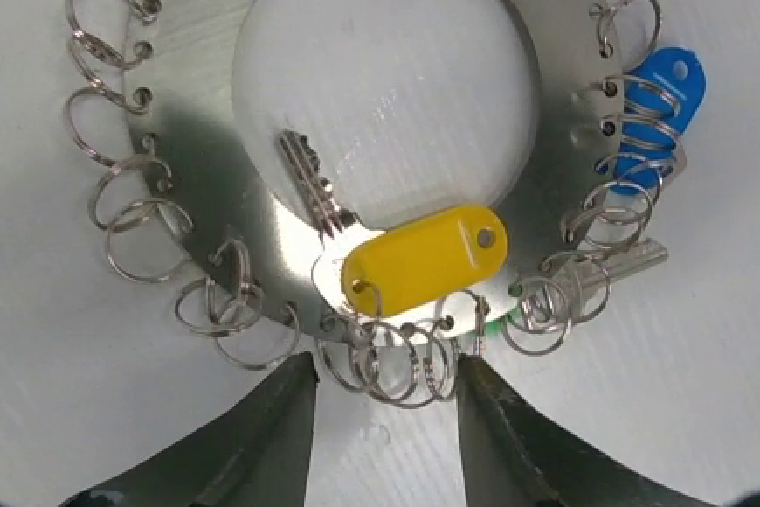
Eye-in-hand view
- Looking at this photo, which side of the yellow-headed key at (423, 252) holds the blue-headed key at (659, 111), right or left? Answer in JSON.
- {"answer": "right"}
- Does a band rising from the image's bottom edge touch the blue-headed key at (659, 111) before it touches the yellow-headed key at (423, 252)? Answer in JSON.
- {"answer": "no"}
- Of the blue-headed key at (659, 111) and the yellow-headed key at (423, 252), how many sit further left in the photo than the yellow-headed key at (423, 252): none or one? Answer in JSON.
- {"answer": "none"}
